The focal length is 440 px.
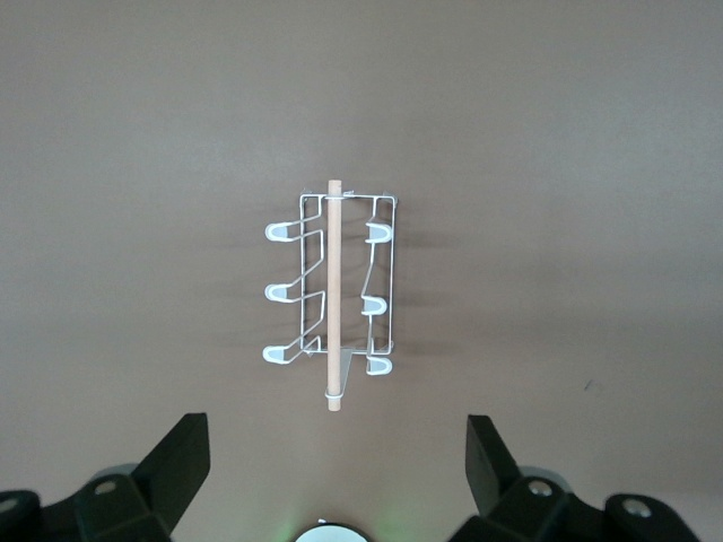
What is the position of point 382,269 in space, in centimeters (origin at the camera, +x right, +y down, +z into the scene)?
(2.5, -0.9, 63.1)

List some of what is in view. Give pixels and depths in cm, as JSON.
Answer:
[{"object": "cup holder", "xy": [330, 295], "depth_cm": 46.0}]

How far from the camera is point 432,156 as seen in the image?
0.60 metres

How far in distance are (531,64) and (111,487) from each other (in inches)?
25.35

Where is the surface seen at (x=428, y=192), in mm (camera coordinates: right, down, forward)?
(89, -116, 612)

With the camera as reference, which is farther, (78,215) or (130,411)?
(130,411)

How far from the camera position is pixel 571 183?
602mm

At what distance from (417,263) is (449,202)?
0.316 ft

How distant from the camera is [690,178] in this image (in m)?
0.59

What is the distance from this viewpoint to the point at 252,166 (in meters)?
0.62

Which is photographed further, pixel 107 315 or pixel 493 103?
pixel 107 315

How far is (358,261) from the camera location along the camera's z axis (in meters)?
0.63

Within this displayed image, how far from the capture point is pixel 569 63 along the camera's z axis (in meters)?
0.58

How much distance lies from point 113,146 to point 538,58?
1.969ft

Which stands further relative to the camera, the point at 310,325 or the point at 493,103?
the point at 310,325

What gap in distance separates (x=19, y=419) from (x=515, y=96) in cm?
90.2

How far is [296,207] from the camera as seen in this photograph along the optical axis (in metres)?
0.62

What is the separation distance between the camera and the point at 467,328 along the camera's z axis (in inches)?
25.28
